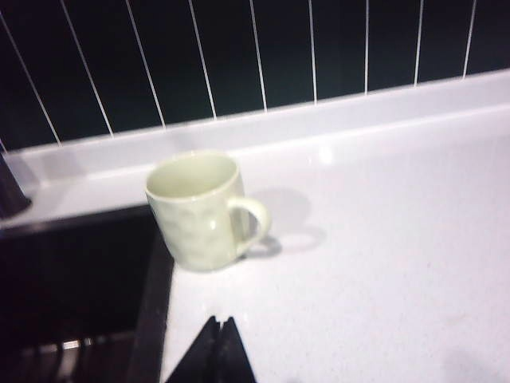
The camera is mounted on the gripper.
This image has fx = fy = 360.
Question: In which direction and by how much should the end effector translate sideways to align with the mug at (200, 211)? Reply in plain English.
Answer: Should be 4.5 centimeters left.

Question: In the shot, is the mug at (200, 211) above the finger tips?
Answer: Yes.

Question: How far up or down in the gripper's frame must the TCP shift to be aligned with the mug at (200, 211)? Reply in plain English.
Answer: The gripper should go 9.2 centimeters down.

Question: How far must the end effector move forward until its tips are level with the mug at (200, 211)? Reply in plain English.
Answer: Around 18.8 centimeters to go.

